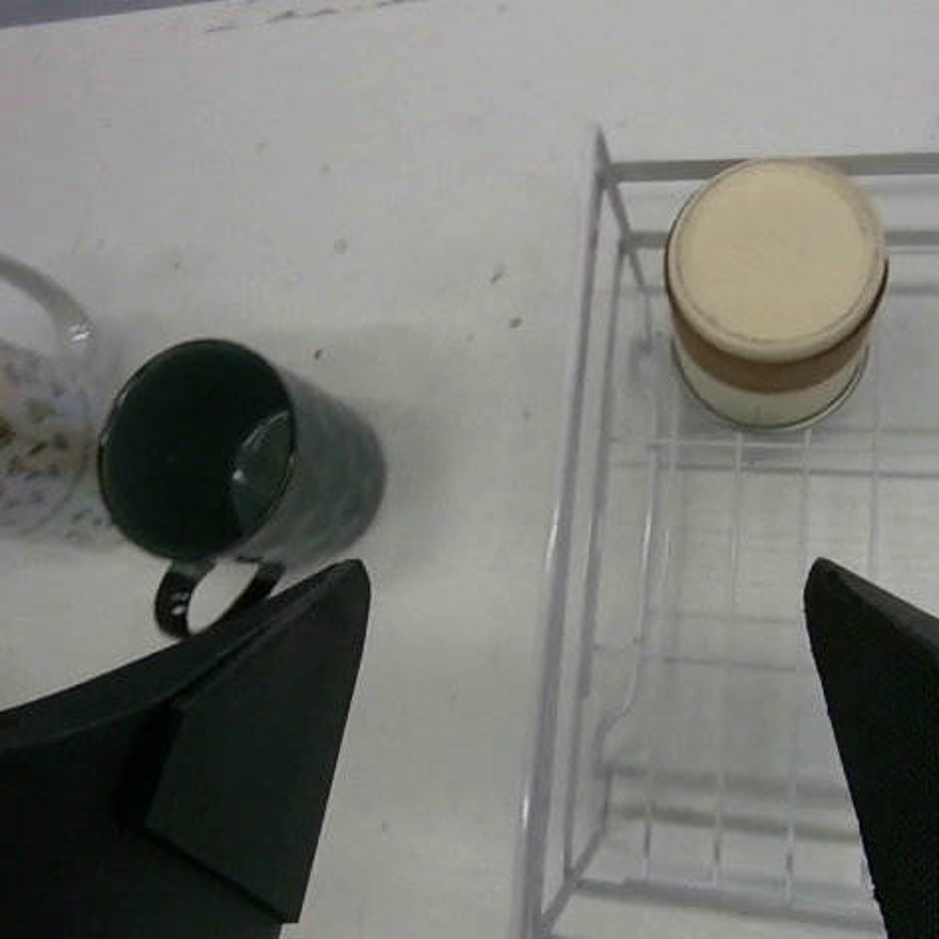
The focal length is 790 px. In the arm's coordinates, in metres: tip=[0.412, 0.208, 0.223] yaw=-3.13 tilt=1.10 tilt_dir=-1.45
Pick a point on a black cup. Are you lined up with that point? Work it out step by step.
Black cup: at (229, 460)
Spot straight below the gripper: (684, 611)
Error right in the picture ≈ -0.218 m
Error up in the picture ≈ 0.073 m
Picture right, in the arm's axes = (cos(yaw), sin(yaw)) = (cos(-3.13), sin(-3.13)) = (-1.000, -0.012)
Picture up, in the arm's axes = (-sin(yaw), cos(yaw)) = (0.012, -1.000)
Move = error right * picture right + error up * picture up = -0.218 * (-1.000, -0.012) + 0.073 * (0.012, -1.000) = (0.219, -0.070) m
New position = tip + move = (0.412, 0.208) + (0.219, -0.070) = (0.631, 0.138) m
Length of the move = sqrt(0.219^2 + (-0.070)^2) = 0.230 m
Lined up (within 0.02 m)? 0.230 >= 0.02, so no
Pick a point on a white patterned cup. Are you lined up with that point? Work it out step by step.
White patterned cup: at (18, 410)
Spot straight below the gripper: (684, 611)
Error right in the picture ≈ -0.255 m
Error up in the picture ≈ 0.076 m
Picture right, in the arm's axes = (cos(yaw), sin(yaw)) = (cos(-3.13), sin(-3.13)) = (-1.000, -0.012)
Picture up, in the arm's axes = (-sin(yaw), cos(yaw)) = (0.012, -1.000)
Move = error right * picture right + error up * picture up = -0.255 * (-1.000, -0.012) + 0.076 * (0.012, -1.000) = (0.256, -0.073) m
New position = tip + move = (0.412, 0.208) + (0.256, -0.073) = (0.668, 0.135) m
Length of the move = sqrt(0.256^2 + (-0.073)^2) = 0.266 m
Lined up (within 0.02 m)? 0.266 >= 0.02, so no
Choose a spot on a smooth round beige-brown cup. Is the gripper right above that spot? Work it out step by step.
Smooth round beige-brown cup: at (774, 247)
Spot straight below the gripper: (684, 611)
Error right in the picture ≈ 0.041 m
Error up in the picture ≈ 0.102 m
Picture right, in the arm's axes = (cos(yaw), sin(yaw)) = (cos(-3.13), sin(-3.13)) = (-1.000, -0.012)
Picture up, in the arm's axes = (-sin(yaw), cos(yaw)) = (0.012, -1.000)
Move = error right * picture right + error up * picture up = 0.041 * (-1.000, -0.012) + 0.102 * (0.012, -1.000) = (-0.040, -0.102) m
New position = tip + move = (0.412, 0.208) + (-0.040, -0.102) = (0.372, 0.106) m
Length of the move = sqrt((-0.040)^2 + (-0.102)^2) = 0.110 m
Lined up (within 0.02 m)? 0.110 >= 0.02, so no
